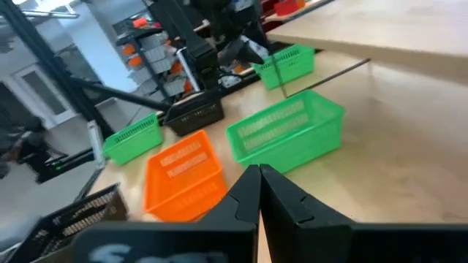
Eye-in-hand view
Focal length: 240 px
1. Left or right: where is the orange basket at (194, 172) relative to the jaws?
Left
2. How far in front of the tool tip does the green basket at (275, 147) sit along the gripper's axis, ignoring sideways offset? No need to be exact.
17 centimeters
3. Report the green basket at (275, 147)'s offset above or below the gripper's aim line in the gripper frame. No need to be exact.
6 centimeters down
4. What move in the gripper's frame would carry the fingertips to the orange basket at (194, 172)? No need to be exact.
8 centimeters left, then 15 centimeters down, then 27 centimeters forward
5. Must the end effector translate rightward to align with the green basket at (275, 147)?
Yes
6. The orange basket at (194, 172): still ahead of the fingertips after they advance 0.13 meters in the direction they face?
Yes
